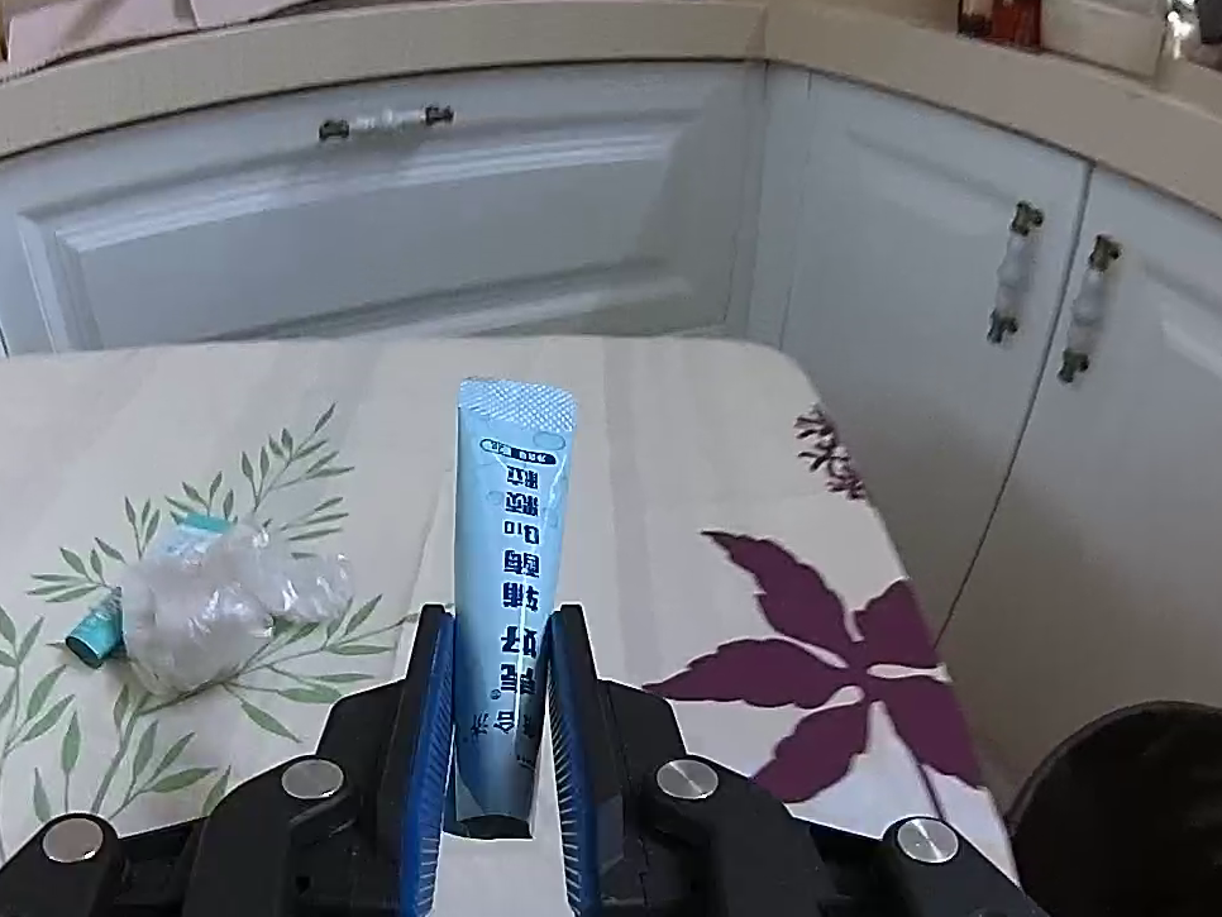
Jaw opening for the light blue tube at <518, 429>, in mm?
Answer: 16 millimeters
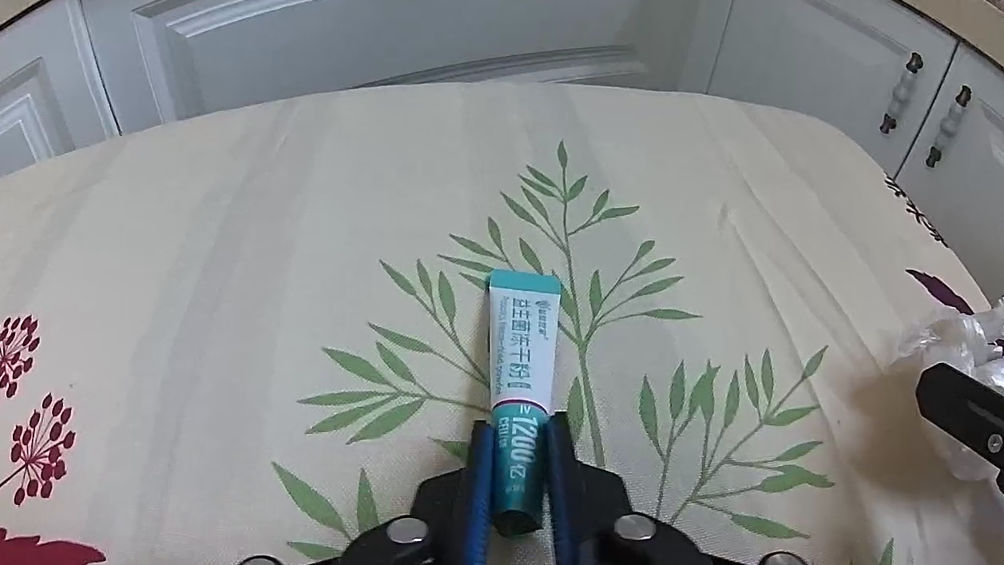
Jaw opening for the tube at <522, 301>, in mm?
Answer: 16 millimeters
